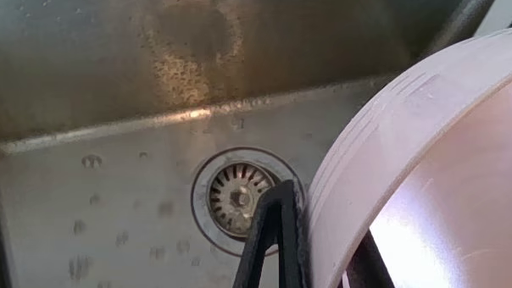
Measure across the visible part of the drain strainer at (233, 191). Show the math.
Real size ~ 11.0 cm
Edges: (203, 234), (264, 151)
Size in pixels = sqrt((264 - 203)**2 + (234 - 151)**2) = 103 px
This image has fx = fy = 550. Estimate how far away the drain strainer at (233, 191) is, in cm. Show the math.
Depth = focal length * real size / size in pixels = 550 * 11.0 / 103 = 58.7 cm
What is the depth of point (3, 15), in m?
0.379
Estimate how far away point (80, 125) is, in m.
0.540
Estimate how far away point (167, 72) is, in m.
0.498
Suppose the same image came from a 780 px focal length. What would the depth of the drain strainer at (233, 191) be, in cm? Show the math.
Depth = focal length * real size / size in pixels = 780 * 11.0 / 103 = 83.3 cm
